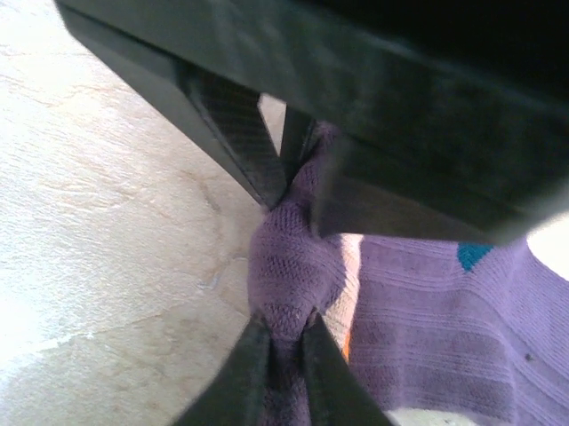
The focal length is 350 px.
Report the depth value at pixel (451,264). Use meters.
About 0.140m

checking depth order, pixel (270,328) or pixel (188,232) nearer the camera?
Pixel (270,328)

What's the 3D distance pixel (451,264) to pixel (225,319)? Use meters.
About 0.091m

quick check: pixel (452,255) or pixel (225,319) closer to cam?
Pixel (225,319)

